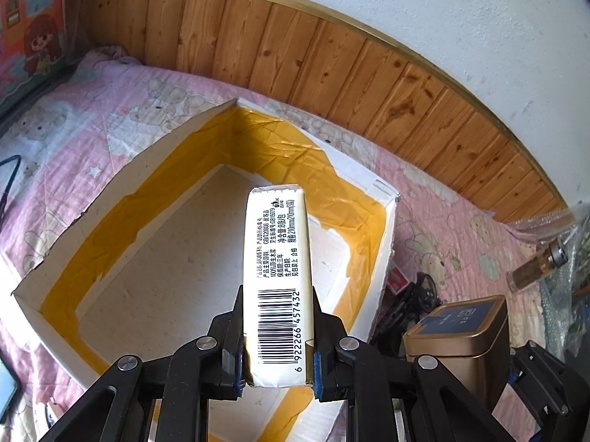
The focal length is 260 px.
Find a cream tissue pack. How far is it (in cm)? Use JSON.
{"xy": [279, 276], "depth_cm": 8.9}
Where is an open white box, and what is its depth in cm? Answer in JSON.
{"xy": [211, 144], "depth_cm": 30.4}
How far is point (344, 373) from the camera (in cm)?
7.0
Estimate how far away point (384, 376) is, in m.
0.061
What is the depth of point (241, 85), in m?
0.504
